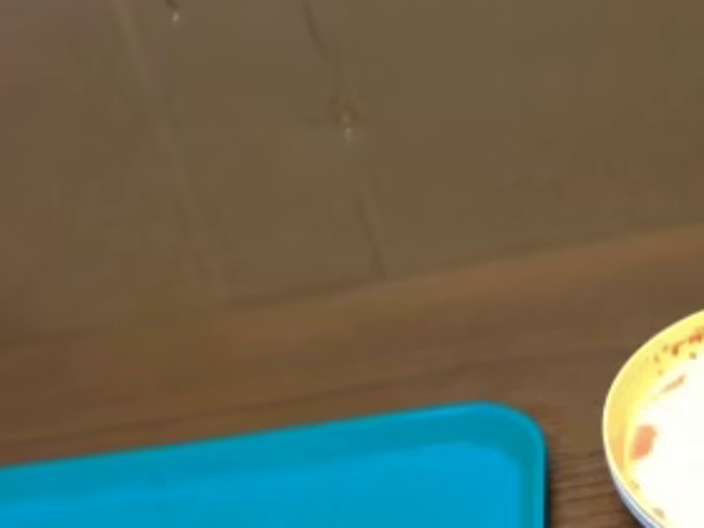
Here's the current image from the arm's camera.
**depth from camera for the cardboard wall at 436,41
I need it in cm. Just the number.**
57.3

**Am I right that the point at 152,124 is closer to the camera than the point at 695,240, or not?**
nope

**From the camera's point of view, is the point at 652,252 or the point at 101,59 farther away?**
point at 101,59

**Could you estimate how far the point at 559,114 is from the camera, in cm? Just the number.**
57.0

**Looking at this photo, what's the depth of the point at 448,368, in cm? Just the number.**
49.6

